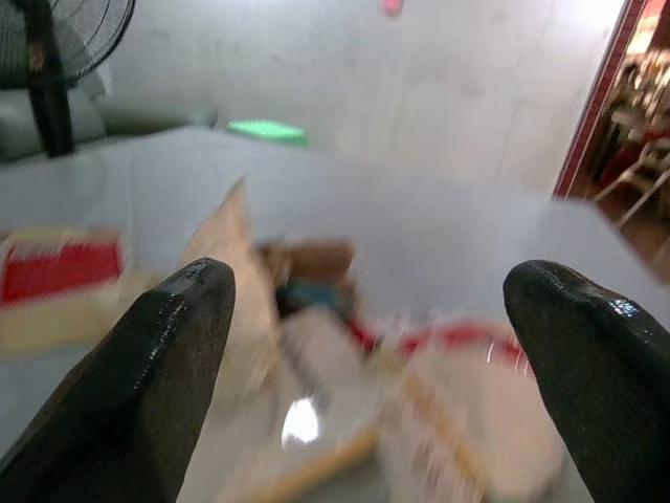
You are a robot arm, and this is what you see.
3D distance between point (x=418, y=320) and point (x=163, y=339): 25 centimeters.
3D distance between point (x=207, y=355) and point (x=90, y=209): 43 centimeters.
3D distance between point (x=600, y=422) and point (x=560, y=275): 3 centimeters.
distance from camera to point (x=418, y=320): 30 centimeters.
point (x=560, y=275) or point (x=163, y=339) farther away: Point (x=560, y=275).
